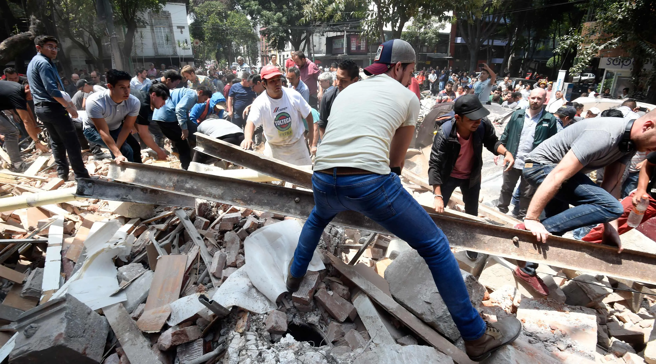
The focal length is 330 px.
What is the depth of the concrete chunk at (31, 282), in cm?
277.5
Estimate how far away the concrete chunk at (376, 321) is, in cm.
221.7
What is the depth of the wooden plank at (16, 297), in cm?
271.5
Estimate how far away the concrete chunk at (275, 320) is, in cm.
213.1
